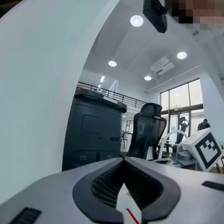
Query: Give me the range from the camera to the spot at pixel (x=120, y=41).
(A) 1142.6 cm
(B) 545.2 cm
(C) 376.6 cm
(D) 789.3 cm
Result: C
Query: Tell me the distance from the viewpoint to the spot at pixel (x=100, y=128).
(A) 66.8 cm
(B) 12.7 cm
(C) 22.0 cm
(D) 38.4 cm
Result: A
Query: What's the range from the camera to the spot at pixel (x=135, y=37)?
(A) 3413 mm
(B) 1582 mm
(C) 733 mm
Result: A
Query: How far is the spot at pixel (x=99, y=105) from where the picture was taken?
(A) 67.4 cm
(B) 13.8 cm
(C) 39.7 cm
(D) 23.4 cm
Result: A
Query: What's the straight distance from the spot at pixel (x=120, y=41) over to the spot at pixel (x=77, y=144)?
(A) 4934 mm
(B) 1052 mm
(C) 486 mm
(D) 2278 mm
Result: A
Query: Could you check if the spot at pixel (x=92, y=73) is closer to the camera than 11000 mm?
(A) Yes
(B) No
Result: A
